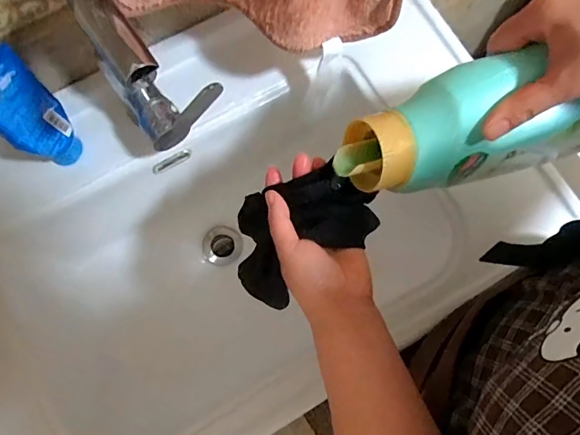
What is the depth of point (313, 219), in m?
0.37
